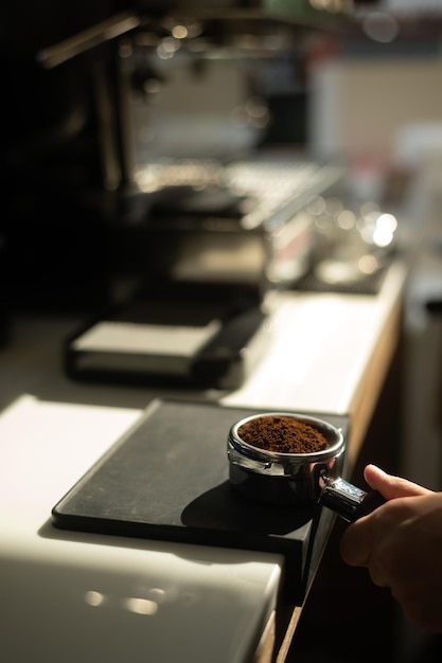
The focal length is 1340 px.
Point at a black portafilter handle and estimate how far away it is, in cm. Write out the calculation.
Location: (349, 499)
Endpoints: (321, 493), (384, 503)
Size in pixels = sqrt((384 - 321)**2 + (503 - 493)**2) = 64 px
Physical size ~ 3.7 cm
Depth = focal length * physical size / size in pixels = 1340 * 3.7 / 64 = 77.5 cm
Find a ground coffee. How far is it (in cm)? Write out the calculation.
Location: (282, 434)
Endpoints: (239, 429), (328, 443)
Size in pixels = sqrt((328 - 239)**2 + (443 - 429)**2) = 90 px
Physical size ~ 5.6 cm
Depth = focal length * physical size / size in pixels = 1340 * 5.6 / 90 = 83.4 cm
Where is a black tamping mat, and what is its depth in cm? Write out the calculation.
Location: (192, 490)
Endpoints: (94, 465), (328, 531)
Size in pixels = sqrt((328 - 94)**2 + (531 - 465)**2) = 243 px
Physical size ~ 14.9 cm
Depth = focal length * physical size / size in pixels = 1340 * 14.9 / 243 = 82.2 cm
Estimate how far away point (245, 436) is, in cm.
82.5
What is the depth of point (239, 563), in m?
0.77
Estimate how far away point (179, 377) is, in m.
1.05
